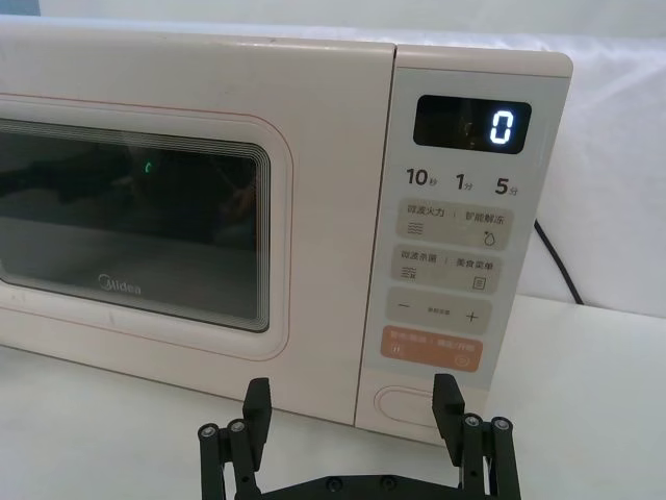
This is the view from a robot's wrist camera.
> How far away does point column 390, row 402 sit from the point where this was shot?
About 267 mm from the camera.
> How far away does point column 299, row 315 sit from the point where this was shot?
About 260 mm from the camera.
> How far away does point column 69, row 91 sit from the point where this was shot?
About 238 mm from the camera.
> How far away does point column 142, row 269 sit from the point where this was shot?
About 284 mm from the camera.
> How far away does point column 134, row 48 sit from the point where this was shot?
About 219 mm from the camera.
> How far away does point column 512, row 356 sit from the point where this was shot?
About 401 mm from the camera.
